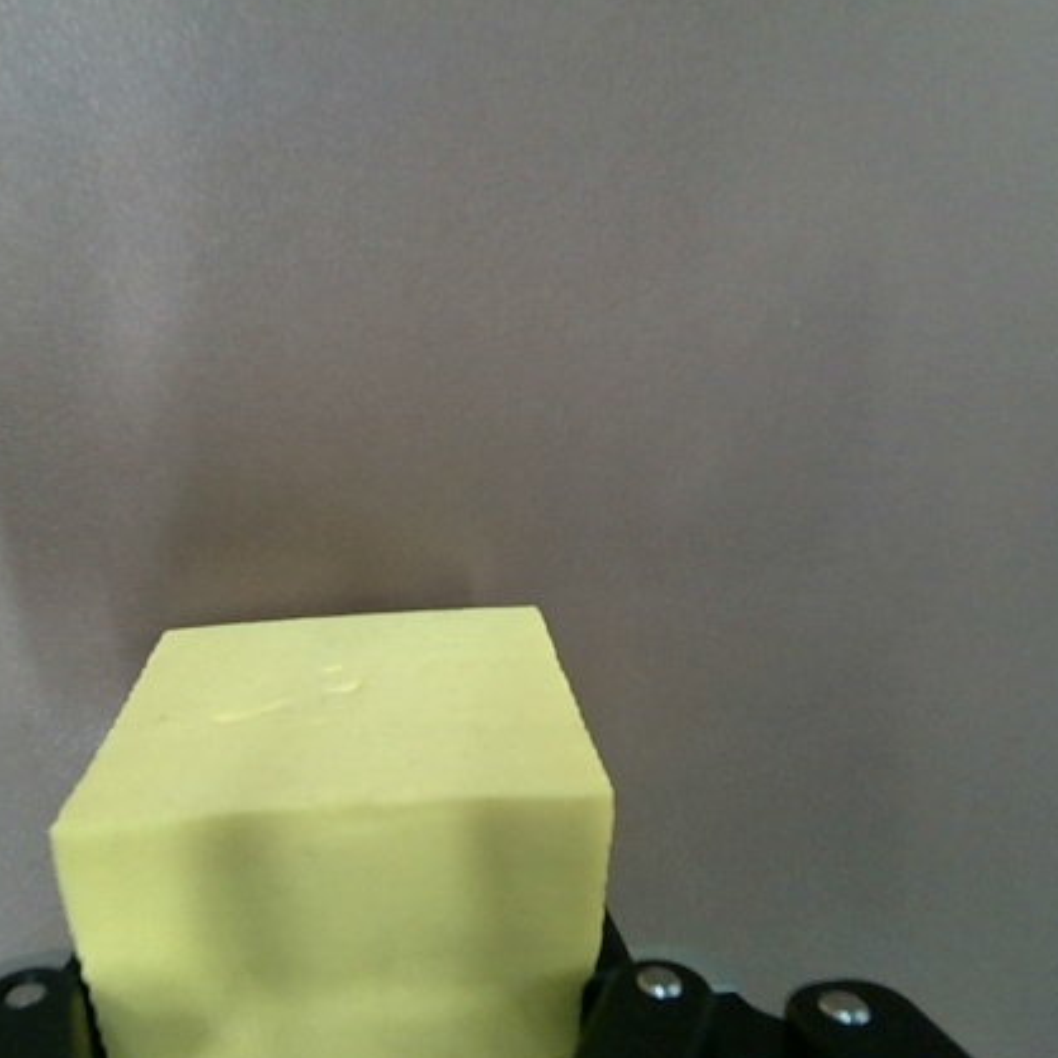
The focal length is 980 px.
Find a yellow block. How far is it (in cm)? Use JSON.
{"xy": [330, 841], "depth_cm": 10.3}
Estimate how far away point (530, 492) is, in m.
0.165
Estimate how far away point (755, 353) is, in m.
0.162
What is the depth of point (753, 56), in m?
0.151
